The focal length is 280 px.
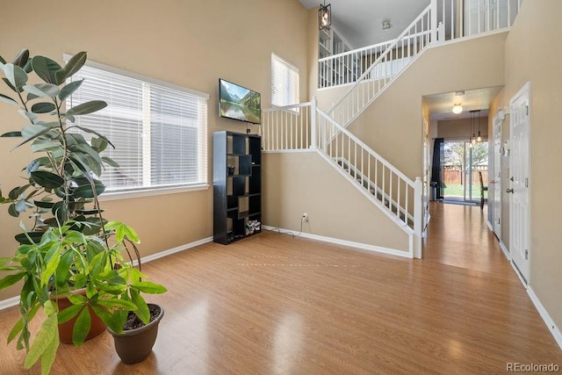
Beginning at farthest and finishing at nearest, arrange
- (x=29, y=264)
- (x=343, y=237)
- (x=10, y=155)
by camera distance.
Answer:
1. (x=343, y=237)
2. (x=10, y=155)
3. (x=29, y=264)

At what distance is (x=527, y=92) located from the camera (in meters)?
2.84

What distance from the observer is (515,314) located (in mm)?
2369

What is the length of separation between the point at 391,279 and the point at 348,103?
4010mm

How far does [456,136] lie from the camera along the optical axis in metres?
9.39

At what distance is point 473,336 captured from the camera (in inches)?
81.8

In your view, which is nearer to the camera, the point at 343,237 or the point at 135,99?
the point at 135,99

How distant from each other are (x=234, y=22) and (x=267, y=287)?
4472 millimetres

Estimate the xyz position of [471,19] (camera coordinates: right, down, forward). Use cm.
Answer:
(322, -283, 465)

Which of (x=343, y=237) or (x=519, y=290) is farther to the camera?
(x=343, y=237)

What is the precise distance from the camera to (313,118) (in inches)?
185

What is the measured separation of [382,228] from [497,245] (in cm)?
199

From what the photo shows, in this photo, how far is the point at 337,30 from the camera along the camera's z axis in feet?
25.4

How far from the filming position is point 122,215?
3350 mm

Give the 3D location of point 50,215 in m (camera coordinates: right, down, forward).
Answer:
(-2.17, 0.26, 2.59)

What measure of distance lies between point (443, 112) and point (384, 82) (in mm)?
2342

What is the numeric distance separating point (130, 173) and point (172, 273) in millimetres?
1357

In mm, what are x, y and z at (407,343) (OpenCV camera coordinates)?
(923, 1137, 2006)

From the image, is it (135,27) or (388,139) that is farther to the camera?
(388,139)

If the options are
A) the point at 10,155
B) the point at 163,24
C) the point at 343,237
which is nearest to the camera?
the point at 10,155

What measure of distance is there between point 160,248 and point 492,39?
18.9ft

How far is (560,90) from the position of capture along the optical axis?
2059mm

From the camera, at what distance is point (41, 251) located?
139 cm
